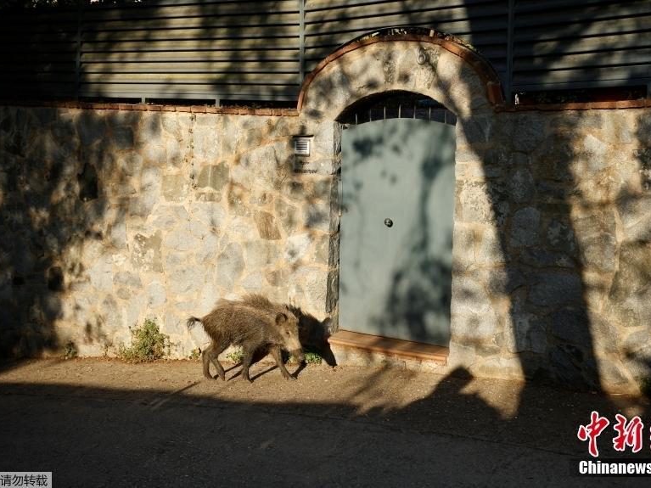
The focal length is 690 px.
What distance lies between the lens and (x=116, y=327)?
8.55 meters

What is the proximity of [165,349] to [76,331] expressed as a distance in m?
1.41

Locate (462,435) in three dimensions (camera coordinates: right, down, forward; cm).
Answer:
(106, 147, 525)

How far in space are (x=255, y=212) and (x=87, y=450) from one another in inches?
127

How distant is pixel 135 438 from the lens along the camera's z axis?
557 cm

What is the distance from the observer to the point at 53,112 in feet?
28.9

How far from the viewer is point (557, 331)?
20.1 ft

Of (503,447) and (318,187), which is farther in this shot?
(318,187)

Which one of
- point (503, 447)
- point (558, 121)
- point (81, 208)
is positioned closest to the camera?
point (503, 447)

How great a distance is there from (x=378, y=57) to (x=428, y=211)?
64.1 inches

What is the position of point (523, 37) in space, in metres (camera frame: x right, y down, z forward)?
(1.84, -1.92, 6.35)

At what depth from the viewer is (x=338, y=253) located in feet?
24.6

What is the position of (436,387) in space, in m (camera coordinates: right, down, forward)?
(1.03, 1.32, 6.32)

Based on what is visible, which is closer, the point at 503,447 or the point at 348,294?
the point at 503,447

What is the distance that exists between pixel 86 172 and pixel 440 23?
4.72m

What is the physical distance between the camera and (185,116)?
8004 mm

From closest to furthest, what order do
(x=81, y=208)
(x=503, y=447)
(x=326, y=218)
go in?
(x=503, y=447) → (x=326, y=218) → (x=81, y=208)

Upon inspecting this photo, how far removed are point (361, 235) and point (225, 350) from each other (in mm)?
2010

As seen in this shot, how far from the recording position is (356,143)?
7.31 m

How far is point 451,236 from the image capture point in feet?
22.1

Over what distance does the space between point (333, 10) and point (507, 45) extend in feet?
6.52

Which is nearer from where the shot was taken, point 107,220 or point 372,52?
point 372,52

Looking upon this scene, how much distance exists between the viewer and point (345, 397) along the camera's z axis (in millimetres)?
6241
